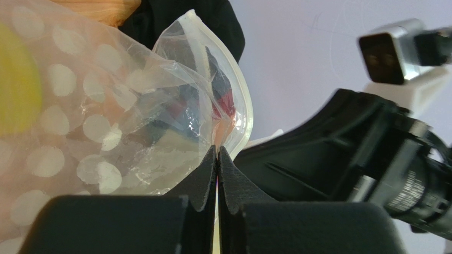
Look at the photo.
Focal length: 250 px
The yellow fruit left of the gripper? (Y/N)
Y
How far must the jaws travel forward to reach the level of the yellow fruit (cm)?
8.8 centimetres more.
